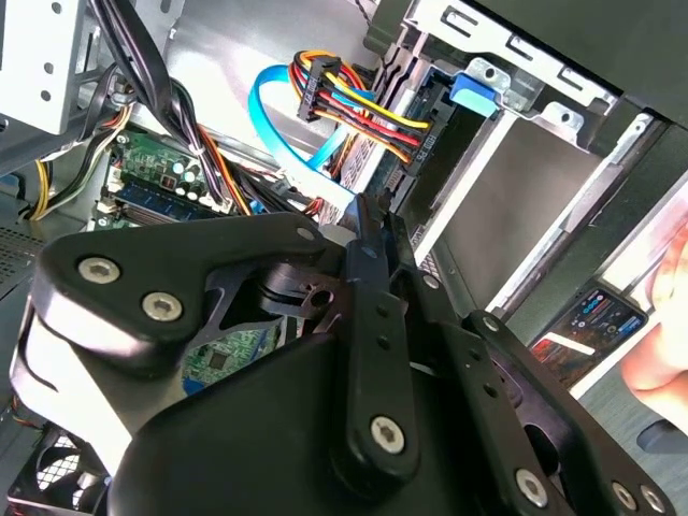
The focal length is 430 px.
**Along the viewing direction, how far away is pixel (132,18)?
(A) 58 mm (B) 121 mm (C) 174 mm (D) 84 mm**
(C) 174 mm

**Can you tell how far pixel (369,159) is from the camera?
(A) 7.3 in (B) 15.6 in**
(A) 7.3 in

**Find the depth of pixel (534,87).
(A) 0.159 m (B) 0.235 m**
(A) 0.159 m

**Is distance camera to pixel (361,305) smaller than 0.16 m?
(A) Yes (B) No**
(A) Yes

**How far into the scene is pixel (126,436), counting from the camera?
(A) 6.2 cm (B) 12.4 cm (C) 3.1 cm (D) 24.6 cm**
(A) 6.2 cm

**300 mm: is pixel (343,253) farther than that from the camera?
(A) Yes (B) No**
(B) No

